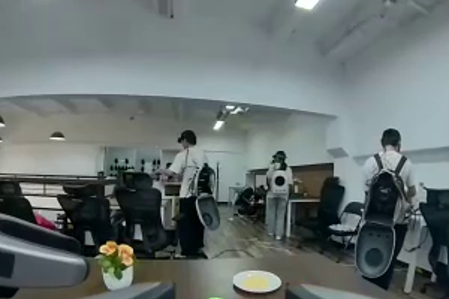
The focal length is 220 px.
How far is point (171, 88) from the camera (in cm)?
278.4
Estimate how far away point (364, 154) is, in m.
2.86
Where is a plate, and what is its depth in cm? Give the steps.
Position in the image: (246, 280)
Endpoints: (234, 282), (282, 282)
Size in pixels = 282 - 234 = 48 px
True size ≈ 15.4 cm
Depth = focal length * true size / size in pixels = 220 * 15.4 / 48 = 70.6 cm
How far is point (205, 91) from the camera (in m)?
2.86
